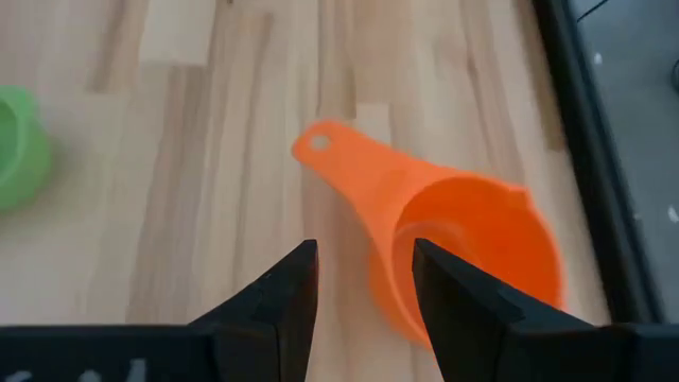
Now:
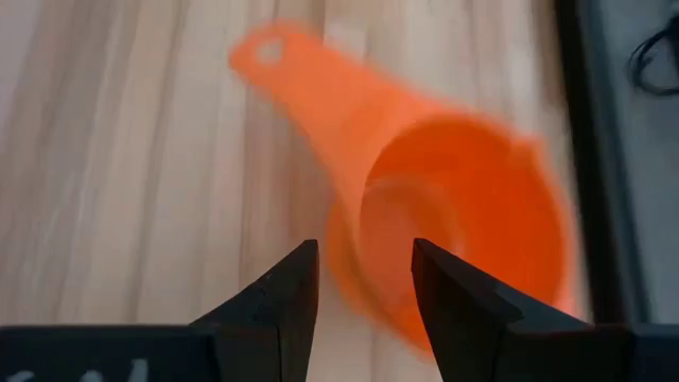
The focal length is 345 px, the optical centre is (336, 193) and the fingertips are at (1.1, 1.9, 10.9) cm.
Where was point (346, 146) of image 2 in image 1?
[379, 206]
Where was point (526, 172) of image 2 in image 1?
[523, 210]
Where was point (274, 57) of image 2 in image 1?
[323, 146]
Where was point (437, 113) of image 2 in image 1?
[446, 173]
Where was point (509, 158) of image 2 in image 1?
[507, 201]
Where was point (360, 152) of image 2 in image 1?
[389, 209]
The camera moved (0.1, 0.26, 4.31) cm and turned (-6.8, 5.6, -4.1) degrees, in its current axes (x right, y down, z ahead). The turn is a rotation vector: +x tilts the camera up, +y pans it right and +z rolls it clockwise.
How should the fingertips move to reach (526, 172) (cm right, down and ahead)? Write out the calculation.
Same point in image 1: (523, 210)
Lens distortion: small
Without the rotation = (523, 210) rotated by (6.8, -5.6, 4.1) degrees = (481, 181)
Shift in x = 481 − 526 = -45 px
Pixels from centre = 481 − 336 = 145 px
Depth = (focal length × move right − pixels from centre × move ahead) ÷ shift = (345 × 0.1 − 145 × 4.31) ÷ (-45) = (34.5 − 624.95) ÷ (-45) = -590.45 ÷ (-45) = 13.1 cm
Right of the camera = (x − centre x) × depth ÷ focal length = (526 − 336) × 13.1 ÷ 345 = 7.2 cm
Down from the camera = (y − centre y) × depth ÷ focal length = (172 − 193) × 13.1 ÷ 345 = -0.8 cm
Offset = (right, down, depth) − fingertips = (7.2, -0.8, 13.1) − (1.1, 1.9, 10.9) = (6.1, -2.7, 2.2) cm
Is that point where the fingertips would close? no
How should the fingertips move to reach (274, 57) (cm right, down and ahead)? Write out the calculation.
Same point in image 1: (323, 146)
Lens distortion: small
Without the rotation = (323, 146) rotated by (6.8, -5.6, 4.1) degrees = (293, 101)
Shift in y = 101 − 57 = 44 px
Pixels from centre = 101 − 193 = -92 px
Depth = (focal length × move down − pixels from centre × move ahead) ÷ shift = (345 × 0.26 − (-92) × 4.31) ÷ 44 = (89.7 − (-396.52)) ÷ 44 = 486.22 ÷ 44 = 11.1 cm
Right of the camera = (x − centre x) × depth ÷ focal length = (274 − 336) × 11.1 ÷ 345 = -2.0 cm
Down from the camera = (y − centre y) × depth ÷ focal length = (57 − 193) × 11.1 ÷ 345 = -4.4 cm
Offset = (right, down, depth) − fingertips = (-2.0, -4.4, 11.1) − (1.1, 1.9, 10.9) = (-3.1, -6.3, 0.2) cm
Is that point where the fingertips would close? no
